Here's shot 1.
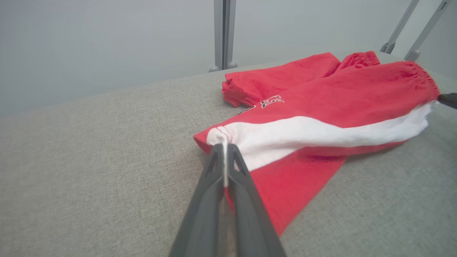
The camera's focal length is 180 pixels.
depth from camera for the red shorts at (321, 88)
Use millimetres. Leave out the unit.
195
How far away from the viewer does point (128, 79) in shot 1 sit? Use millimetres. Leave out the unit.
495
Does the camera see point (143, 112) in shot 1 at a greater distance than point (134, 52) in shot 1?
no
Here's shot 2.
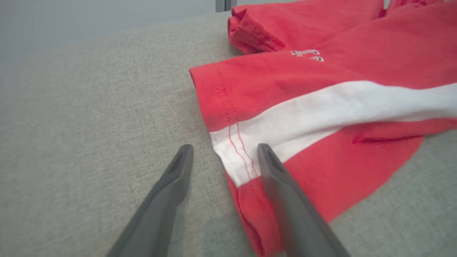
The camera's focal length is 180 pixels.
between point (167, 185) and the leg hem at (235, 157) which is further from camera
leg hem at (235, 157)
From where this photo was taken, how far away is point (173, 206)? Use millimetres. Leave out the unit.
76
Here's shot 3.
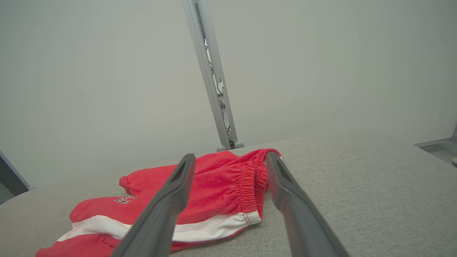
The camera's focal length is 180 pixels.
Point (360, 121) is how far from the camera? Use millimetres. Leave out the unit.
663
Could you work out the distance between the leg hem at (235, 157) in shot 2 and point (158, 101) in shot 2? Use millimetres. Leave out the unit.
69
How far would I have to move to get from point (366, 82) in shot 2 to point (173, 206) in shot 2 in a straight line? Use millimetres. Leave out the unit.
120
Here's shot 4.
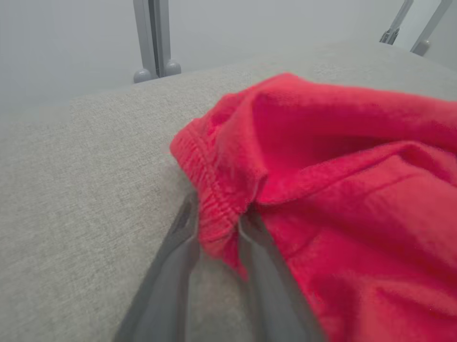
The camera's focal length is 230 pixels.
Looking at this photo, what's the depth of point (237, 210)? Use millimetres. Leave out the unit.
88
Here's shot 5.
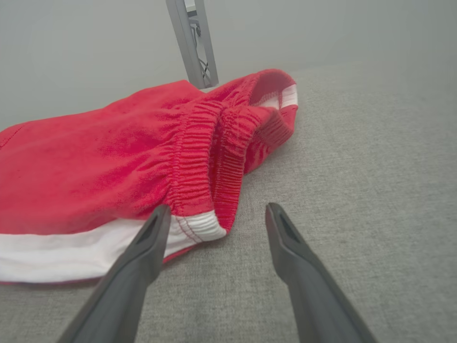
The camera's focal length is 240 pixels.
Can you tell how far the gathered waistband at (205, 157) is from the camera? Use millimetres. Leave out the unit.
113
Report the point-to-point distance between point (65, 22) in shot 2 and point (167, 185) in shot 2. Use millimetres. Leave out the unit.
490
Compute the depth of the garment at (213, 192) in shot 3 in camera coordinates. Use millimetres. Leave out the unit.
215
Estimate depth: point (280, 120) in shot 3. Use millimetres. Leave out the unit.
672
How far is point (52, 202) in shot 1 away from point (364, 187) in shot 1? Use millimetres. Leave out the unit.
260
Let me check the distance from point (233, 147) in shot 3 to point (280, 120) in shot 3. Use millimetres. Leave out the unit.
217
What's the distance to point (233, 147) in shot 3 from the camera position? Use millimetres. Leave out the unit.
731
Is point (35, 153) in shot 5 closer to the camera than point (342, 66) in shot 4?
yes
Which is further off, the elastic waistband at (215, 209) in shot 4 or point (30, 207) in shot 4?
point (30, 207) in shot 4
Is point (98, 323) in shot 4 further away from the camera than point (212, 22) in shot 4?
no
